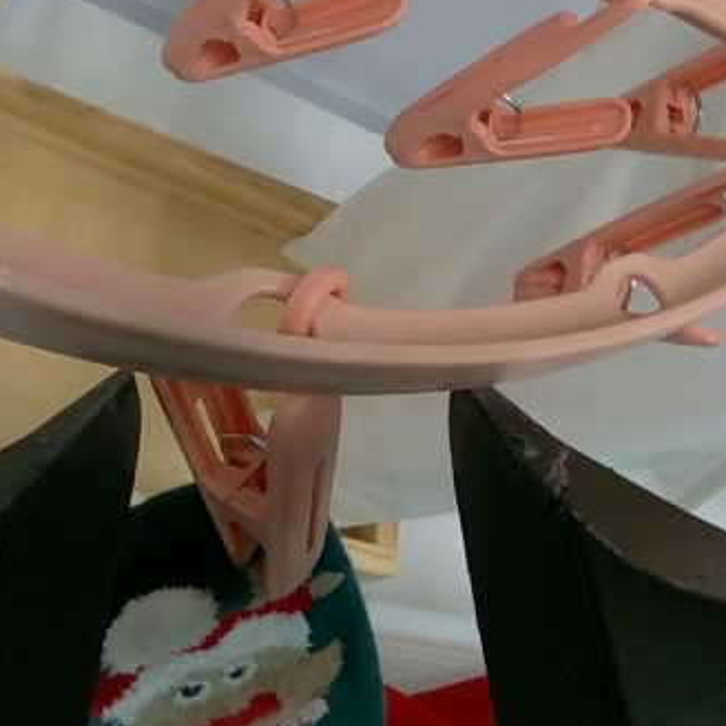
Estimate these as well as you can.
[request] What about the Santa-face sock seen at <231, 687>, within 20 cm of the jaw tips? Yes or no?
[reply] Yes
